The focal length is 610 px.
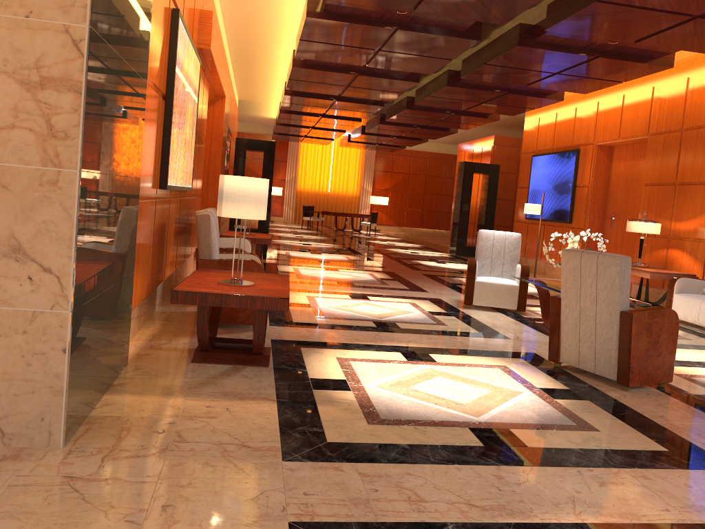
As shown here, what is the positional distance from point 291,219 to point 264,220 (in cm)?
1149

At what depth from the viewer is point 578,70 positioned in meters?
8.55

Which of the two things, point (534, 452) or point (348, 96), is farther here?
point (348, 96)

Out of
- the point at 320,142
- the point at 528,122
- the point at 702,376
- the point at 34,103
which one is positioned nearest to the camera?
the point at 34,103

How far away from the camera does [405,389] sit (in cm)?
392

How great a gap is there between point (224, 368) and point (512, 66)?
255 inches

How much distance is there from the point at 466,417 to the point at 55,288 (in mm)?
2271

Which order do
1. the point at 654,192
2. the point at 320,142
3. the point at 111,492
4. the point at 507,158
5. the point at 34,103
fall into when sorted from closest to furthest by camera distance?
the point at 111,492
the point at 34,103
the point at 654,192
the point at 507,158
the point at 320,142

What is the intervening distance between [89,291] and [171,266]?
3303 mm

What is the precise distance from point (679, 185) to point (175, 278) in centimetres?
723

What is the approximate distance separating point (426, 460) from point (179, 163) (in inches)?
152

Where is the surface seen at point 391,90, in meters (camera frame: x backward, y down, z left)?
(-11.29, -2.76, -0.72)

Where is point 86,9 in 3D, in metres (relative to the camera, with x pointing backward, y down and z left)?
(-2.51, -0.95, 1.10)

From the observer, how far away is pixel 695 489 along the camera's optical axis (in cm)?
279

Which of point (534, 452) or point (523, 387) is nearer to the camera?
point (534, 452)

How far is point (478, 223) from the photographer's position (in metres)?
16.6

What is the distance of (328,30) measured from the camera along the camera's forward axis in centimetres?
766

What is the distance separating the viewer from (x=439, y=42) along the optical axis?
7748 mm

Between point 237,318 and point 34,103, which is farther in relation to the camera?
point 237,318

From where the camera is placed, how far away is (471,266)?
7434 millimetres

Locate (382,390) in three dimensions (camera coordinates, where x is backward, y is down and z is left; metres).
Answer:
(-3.85, 0.95, -0.19)

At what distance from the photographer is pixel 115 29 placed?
2933 millimetres

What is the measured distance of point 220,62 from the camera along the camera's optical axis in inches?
334
